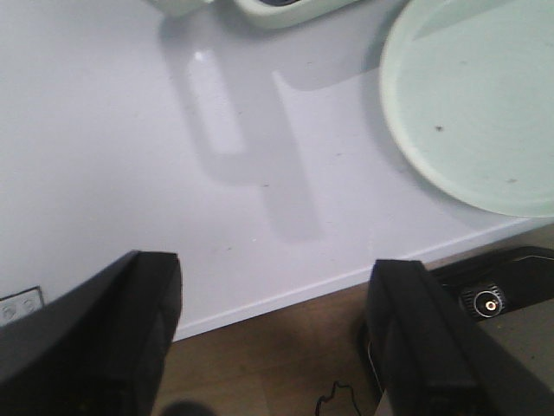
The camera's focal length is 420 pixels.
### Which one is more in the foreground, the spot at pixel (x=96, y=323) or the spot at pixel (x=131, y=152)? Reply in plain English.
Of the spot at pixel (x=96, y=323) and the spot at pixel (x=131, y=152), the one in front from the camera's view is the spot at pixel (x=96, y=323).

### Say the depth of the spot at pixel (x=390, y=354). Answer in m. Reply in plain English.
From the look of it, the spot at pixel (x=390, y=354) is 0.092 meters from the camera.

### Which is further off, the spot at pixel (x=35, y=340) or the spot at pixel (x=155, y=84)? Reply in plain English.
Of the spot at pixel (x=35, y=340) and the spot at pixel (x=155, y=84), the more distant from the viewpoint is the spot at pixel (x=155, y=84).

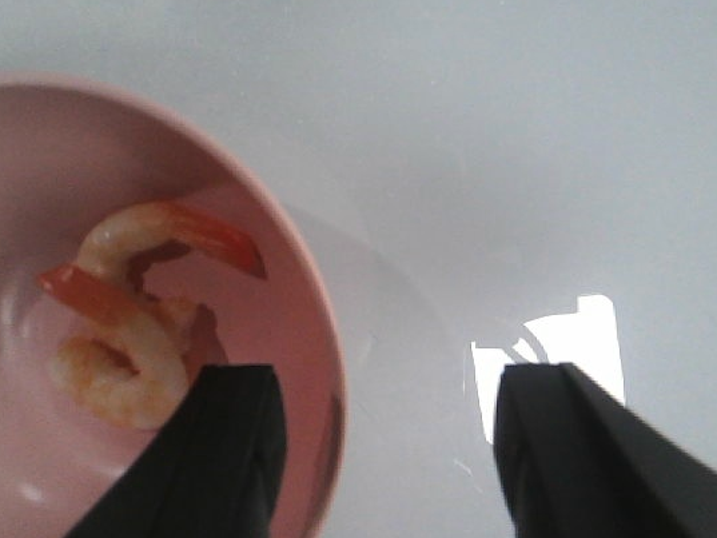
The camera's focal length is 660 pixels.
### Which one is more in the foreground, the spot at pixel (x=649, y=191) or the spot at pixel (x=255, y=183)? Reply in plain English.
Of the spot at pixel (x=649, y=191) and the spot at pixel (x=255, y=183), the one in front from the camera's view is the spot at pixel (x=255, y=183).

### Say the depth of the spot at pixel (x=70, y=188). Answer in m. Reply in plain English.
From the look of it, the spot at pixel (x=70, y=188) is 0.178 meters from the camera.

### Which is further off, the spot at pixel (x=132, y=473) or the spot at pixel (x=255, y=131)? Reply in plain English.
Of the spot at pixel (x=132, y=473) and the spot at pixel (x=255, y=131), the more distant from the viewpoint is the spot at pixel (x=255, y=131).

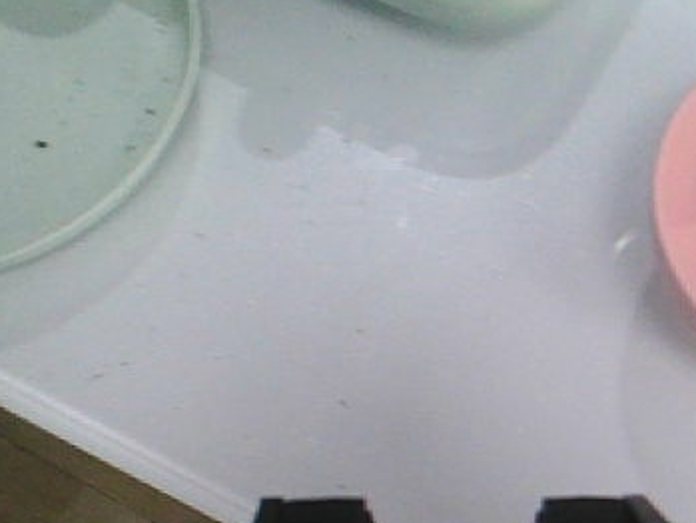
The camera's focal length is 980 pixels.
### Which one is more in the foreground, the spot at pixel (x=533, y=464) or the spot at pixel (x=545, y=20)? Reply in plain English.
Of the spot at pixel (x=533, y=464) and the spot at pixel (x=545, y=20), the one in front from the camera's view is the spot at pixel (x=533, y=464).

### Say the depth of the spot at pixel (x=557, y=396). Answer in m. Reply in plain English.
From the look of it, the spot at pixel (x=557, y=396) is 0.338 meters from the camera.

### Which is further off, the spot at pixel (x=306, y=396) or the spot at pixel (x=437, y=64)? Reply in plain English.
Of the spot at pixel (x=306, y=396) and the spot at pixel (x=437, y=64), the more distant from the viewpoint is the spot at pixel (x=437, y=64).

